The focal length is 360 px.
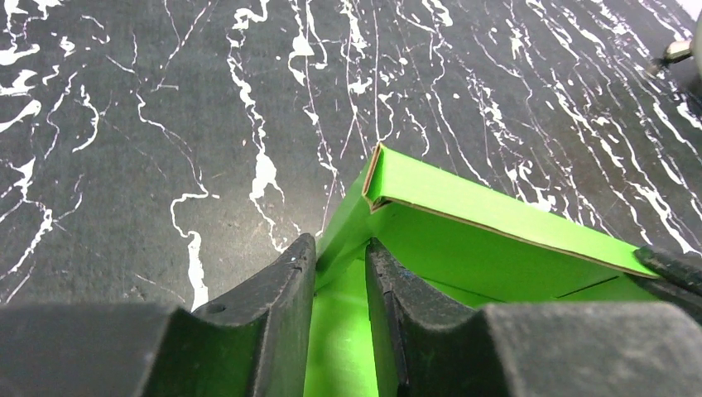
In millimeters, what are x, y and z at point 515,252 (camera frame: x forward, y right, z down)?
(142, 68, 20)

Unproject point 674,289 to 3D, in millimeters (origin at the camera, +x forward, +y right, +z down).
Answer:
(114, 106, 28)

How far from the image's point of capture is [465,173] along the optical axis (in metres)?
0.238

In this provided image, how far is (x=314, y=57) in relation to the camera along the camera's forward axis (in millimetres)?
245

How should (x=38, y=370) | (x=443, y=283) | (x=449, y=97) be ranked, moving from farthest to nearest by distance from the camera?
(x=449, y=97) > (x=443, y=283) > (x=38, y=370)

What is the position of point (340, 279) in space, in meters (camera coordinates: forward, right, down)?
(0.174, -0.002, 0.038)

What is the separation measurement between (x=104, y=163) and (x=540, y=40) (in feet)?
1.321

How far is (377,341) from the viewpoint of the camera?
0.319ft

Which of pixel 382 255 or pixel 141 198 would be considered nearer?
pixel 382 255

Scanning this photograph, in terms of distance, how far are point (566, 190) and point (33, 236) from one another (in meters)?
0.316

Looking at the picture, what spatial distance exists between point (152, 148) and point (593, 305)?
7.43 inches

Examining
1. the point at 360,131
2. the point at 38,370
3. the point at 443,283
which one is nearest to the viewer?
the point at 38,370

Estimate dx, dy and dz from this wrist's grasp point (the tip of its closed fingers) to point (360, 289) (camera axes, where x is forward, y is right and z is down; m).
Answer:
(0.026, 0.010, 0.025)

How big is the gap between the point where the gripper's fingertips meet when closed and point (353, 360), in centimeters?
5.4

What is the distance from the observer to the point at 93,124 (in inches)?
6.77

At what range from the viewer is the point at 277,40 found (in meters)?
0.241

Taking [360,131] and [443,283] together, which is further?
[360,131]

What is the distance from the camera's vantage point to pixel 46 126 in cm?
16.4

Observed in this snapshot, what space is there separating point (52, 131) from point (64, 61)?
0.045 metres

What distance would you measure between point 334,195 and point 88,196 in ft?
0.376

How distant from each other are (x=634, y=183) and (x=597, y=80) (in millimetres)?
130

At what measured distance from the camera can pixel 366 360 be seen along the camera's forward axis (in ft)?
0.524

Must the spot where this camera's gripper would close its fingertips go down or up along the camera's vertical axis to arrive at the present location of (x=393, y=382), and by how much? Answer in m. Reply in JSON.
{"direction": "down", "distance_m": 0.016}

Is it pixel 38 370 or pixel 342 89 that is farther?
pixel 342 89

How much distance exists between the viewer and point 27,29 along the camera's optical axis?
7.27 inches

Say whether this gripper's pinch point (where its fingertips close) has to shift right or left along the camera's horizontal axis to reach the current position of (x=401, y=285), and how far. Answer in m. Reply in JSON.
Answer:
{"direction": "right", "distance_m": 0.017}

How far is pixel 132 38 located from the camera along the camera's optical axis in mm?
204
